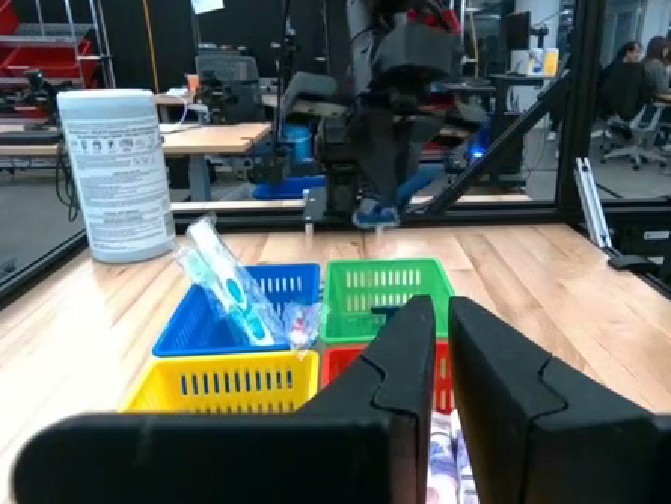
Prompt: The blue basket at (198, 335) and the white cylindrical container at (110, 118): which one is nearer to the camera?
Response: blue basket

